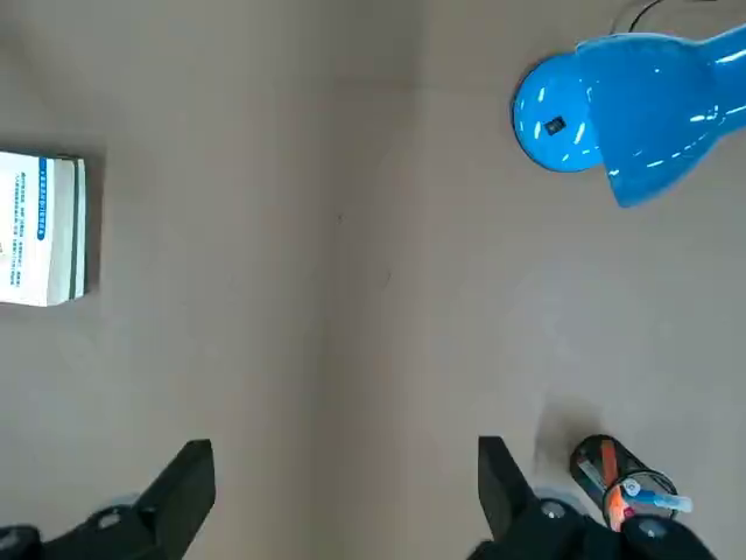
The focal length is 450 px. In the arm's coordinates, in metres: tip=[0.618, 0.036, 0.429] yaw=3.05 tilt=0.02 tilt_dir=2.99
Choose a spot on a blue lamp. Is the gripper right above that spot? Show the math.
Blue lamp: at (638, 104)
Going straight down, the gripper lands at: (361, 286)
Offset right in the image ≈ 0.156 m
Offset up in the image ≈ 0.138 m
Image right, in the arm's axes = (cos(yaw), sin(yaw)) = (cos(3.05), sin(3.05)) = (-0.996, 0.091)
Image up, in the arm's axes = (-sin(yaw), cos(yaw)) = (-0.091, -0.996)
Move = offset right × image right + offset up × image up = 0.156 × (-0.996, 0.091) + 0.138 × (-0.091, -0.996) = (-0.168, -0.123) m
Goal = tip + move = (0.618, 0.036) + (-0.168, -0.123) = (0.450, -0.087) m
Distance to move = √((-0.168)² + (-0.123)²) = 0.208 m
Lined up (within 0.02 m)? 0.208 ≥ 0.02, so no
